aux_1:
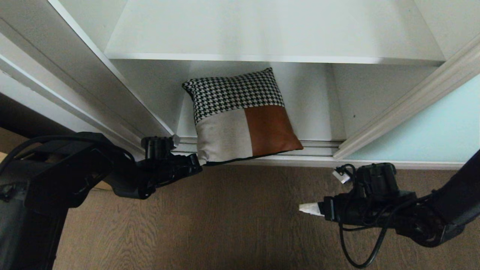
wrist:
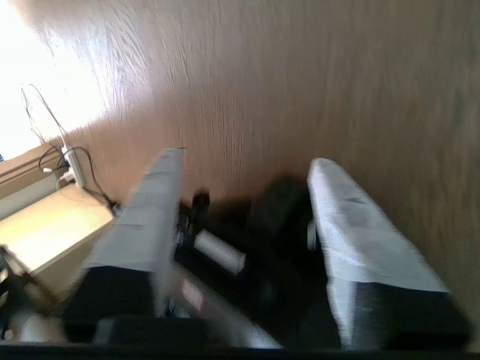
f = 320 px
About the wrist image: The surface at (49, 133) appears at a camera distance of 53.7 inches.
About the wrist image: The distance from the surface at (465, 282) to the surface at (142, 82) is 25.2 inches.
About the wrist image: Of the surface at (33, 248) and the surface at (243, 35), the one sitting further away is the surface at (33, 248).
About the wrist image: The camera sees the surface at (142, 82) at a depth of 26.2 inches.
